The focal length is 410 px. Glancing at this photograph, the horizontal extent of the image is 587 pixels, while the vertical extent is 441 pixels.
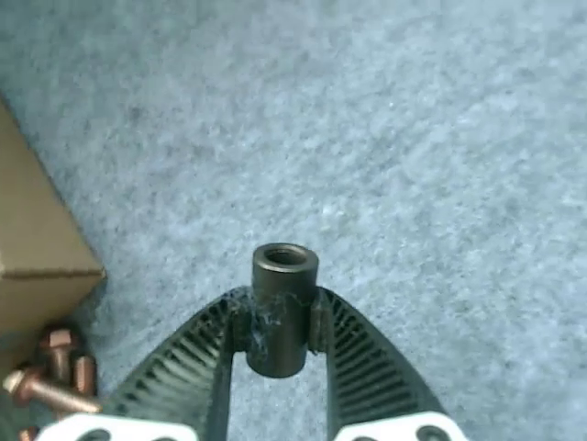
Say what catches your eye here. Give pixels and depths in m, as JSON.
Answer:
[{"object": "black sleeve", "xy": [285, 266], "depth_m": 0.107}]

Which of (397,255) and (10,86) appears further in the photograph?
(10,86)

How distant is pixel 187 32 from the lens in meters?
0.192

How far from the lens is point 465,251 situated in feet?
0.483

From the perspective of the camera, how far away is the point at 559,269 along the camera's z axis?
138mm

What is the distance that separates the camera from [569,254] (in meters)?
0.137

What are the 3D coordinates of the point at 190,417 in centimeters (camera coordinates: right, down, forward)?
(-2.1, 3.7, 7.7)

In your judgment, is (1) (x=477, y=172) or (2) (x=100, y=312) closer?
(1) (x=477, y=172)

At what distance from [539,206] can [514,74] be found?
48 millimetres

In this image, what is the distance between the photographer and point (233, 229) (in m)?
0.176

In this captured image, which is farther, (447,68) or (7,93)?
(7,93)

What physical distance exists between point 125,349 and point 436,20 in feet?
0.625

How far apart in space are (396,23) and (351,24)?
1.8 centimetres

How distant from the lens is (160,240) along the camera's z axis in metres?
0.187

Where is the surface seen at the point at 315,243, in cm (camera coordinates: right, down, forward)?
(0.5, 0.9, 16.4)

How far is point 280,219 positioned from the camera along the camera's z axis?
0.170 m

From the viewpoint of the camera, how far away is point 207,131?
0.184 meters

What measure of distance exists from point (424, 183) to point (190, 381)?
0.351 ft
